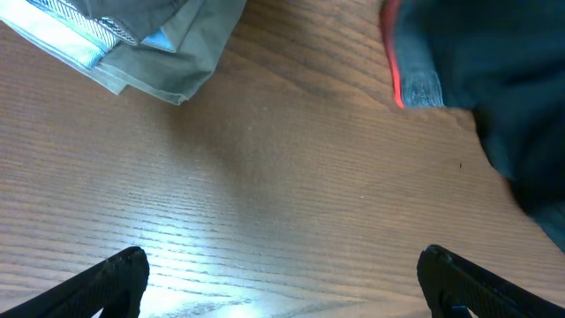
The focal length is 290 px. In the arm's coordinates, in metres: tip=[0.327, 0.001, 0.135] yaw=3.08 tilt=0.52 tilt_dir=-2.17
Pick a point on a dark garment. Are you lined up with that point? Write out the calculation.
Dark garment: at (475, 49)
Going straight down, the gripper lands at: (234, 197)
Gap right in the picture ≈ 0.225 m
Gap up in the picture ≈ 0.137 m
Picture right, in the arm's axes = (cos(yaw), sin(yaw)) = (cos(3.08), sin(3.08)) = (-0.998, 0.062)
Picture up, in the arm's axes = (-sin(yaw), cos(yaw)) = (-0.062, -0.998)
Move = gap right × picture right + gap up × picture up = 0.225 × (-0.998, 0.062) + 0.137 × (-0.062, -0.998) = (-0.233, -0.123) m
Target = tip + move = (0.327, 0.001) + (-0.233, -0.123) = (0.094, -0.122) m
Distance to move = √((-0.233)² + (-0.123)²) = 0.263 m
Lined up (within 0.02 m)? 0.263 ≥ 0.02, so no
